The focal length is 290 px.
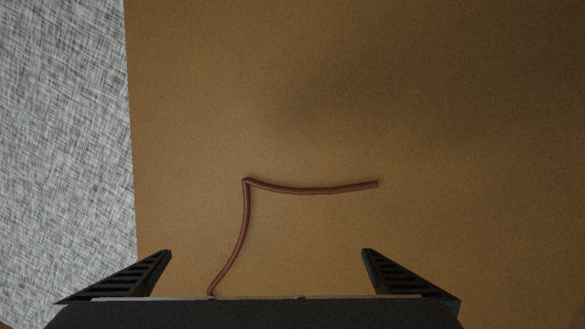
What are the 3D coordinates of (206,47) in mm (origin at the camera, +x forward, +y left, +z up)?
(232, 70, 95)

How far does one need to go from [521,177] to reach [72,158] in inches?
16.04

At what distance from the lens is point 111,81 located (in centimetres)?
25.6

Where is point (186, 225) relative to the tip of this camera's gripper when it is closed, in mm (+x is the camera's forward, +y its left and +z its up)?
(130, 94, -12)

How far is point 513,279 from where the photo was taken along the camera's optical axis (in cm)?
25.2

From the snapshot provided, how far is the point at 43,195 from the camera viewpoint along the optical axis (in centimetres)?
31.1

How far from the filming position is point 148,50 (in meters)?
0.24

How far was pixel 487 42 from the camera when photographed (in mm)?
200

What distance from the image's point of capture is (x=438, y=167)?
0.23 meters

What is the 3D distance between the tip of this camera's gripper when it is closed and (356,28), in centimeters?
16.9

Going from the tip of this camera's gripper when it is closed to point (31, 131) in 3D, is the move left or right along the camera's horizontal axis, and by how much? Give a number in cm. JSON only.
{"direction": "left", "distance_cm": 24.7}

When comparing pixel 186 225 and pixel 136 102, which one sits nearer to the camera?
pixel 136 102

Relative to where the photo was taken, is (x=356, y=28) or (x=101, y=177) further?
(x=101, y=177)

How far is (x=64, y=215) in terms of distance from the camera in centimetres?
31.5

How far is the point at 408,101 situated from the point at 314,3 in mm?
102

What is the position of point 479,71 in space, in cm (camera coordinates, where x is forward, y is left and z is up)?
(20.6, -13.5, 6.7)

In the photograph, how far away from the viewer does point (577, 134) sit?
0.684 ft

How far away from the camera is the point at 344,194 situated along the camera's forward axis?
0.829 ft

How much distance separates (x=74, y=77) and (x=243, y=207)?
0.20m

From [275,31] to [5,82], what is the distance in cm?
26.9

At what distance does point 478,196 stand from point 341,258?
12.9 cm

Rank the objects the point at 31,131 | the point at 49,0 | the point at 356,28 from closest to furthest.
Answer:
the point at 356,28 < the point at 49,0 < the point at 31,131

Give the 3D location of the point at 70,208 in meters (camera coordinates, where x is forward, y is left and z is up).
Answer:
(0.310, 0.241, -0.048)

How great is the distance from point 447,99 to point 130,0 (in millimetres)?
262

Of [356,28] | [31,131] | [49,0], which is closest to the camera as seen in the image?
[356,28]
